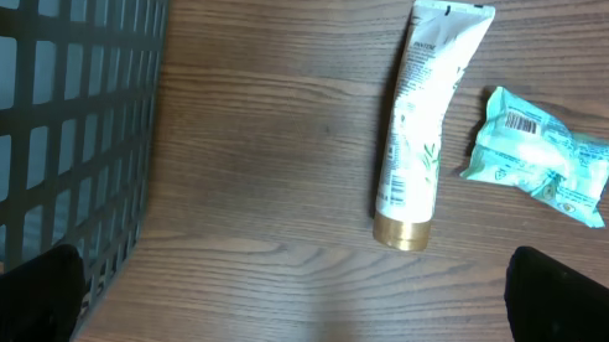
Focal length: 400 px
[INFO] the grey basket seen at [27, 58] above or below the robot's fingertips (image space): Above.
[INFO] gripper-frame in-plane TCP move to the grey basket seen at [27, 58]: Left 3.9 inches, up 1.1 inches.
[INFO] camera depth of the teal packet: 12.7 inches.
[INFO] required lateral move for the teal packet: Right.
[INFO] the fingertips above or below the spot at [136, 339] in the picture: Above.
